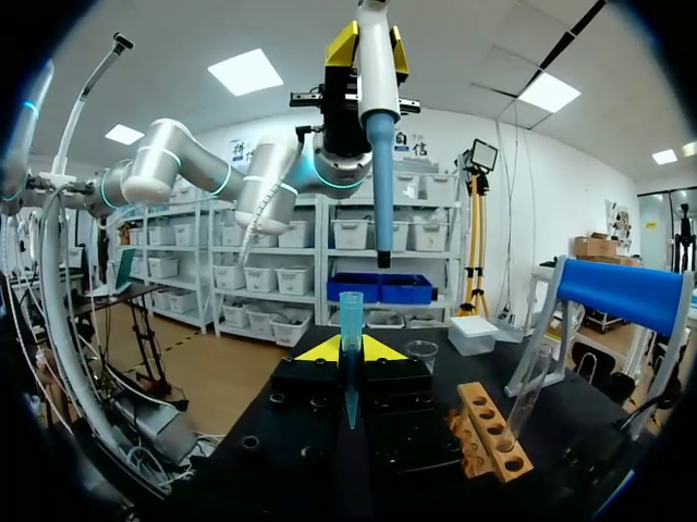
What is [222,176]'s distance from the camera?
0.517m

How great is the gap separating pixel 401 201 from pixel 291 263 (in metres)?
1.308

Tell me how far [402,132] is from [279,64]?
149.9 centimetres

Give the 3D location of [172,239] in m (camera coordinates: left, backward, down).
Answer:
(2.341, -2.306, -0.184)

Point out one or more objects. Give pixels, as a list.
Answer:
- clear test tube [530,383]
- rack [490,434]

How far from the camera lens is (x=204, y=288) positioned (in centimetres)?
227.3

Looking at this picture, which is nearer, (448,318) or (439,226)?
(439,226)

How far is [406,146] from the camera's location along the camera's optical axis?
89.46 inches

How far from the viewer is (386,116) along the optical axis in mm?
115

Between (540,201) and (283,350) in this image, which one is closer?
(283,350)

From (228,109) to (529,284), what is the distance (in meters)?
4.306

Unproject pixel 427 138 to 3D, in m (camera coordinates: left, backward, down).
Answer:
(-0.829, -2.244, -1.288)

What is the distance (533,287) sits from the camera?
1.975 m

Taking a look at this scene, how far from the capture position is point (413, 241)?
71.36 inches

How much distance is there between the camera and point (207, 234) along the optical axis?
2.188 meters

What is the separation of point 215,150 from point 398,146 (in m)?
2.402

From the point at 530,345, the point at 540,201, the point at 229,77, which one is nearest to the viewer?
the point at 530,345

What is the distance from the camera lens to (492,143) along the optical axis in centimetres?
215.8
